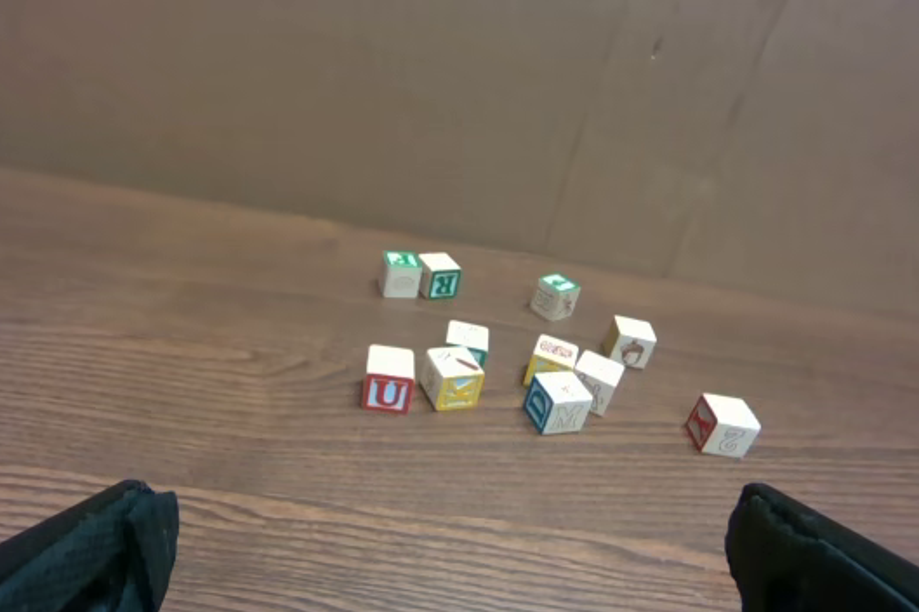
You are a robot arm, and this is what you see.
How far do I need to slide sideways to line up with the whitish bone cube at (x=631, y=339) (millimeters)? 159 mm right
Do you need to move left to be aligned with the whitish football cube at (x=725, y=426)? Nope
What is the remaining forward travel for the fingers to reach the whitish football cube at (x=725, y=426) (millimeters)? ~230 mm
